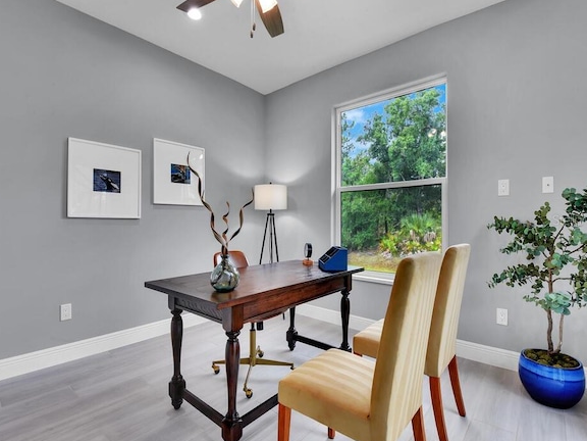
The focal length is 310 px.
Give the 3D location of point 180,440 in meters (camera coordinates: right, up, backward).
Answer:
(-0.58, -1.13, -1.57)

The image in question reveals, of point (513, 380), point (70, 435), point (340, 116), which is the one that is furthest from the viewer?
point (340, 116)

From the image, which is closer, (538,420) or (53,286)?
(538,420)

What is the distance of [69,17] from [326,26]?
2.13 metres

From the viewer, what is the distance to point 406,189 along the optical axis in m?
2.98

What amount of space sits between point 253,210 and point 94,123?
195cm

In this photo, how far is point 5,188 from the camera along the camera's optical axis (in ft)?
7.03

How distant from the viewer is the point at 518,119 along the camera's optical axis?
7.70 ft

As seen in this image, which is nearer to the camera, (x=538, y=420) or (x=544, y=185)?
(x=538, y=420)

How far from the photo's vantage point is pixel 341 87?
3.39m

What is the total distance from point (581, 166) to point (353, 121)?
1.98m

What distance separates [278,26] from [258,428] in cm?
249

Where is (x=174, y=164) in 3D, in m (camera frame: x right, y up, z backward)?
(-1.23, 0.57, -3.13)

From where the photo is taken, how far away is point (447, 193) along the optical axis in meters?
2.67

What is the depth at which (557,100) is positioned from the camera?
7.24ft

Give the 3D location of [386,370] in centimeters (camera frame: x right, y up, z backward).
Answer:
(31, -50, -103)

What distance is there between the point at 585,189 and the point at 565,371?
1.09m

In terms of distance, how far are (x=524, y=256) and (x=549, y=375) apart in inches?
32.3

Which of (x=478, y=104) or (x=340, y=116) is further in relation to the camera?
(x=340, y=116)

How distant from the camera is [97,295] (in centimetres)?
259

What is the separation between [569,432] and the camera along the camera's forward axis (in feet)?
5.47

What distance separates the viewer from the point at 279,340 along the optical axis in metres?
2.86

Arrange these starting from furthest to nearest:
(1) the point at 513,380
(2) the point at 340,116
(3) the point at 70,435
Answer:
(2) the point at 340,116 → (1) the point at 513,380 → (3) the point at 70,435
